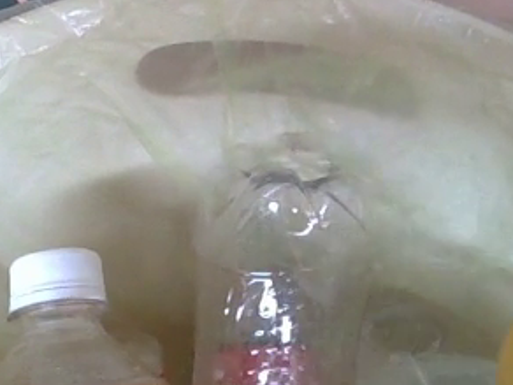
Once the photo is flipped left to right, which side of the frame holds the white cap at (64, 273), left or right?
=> right
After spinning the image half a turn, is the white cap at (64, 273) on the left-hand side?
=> no
